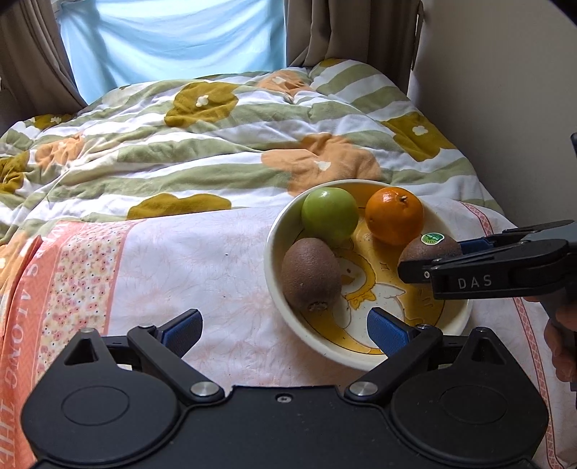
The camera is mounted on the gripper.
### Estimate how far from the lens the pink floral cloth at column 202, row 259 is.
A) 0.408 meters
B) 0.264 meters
B

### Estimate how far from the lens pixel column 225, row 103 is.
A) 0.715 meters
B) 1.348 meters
A

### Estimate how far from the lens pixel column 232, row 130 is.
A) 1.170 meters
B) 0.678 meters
B

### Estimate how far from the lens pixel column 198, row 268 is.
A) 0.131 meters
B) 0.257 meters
B

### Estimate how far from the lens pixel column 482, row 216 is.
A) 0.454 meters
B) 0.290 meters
B

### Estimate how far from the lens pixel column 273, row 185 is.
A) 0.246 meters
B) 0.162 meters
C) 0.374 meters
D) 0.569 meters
D

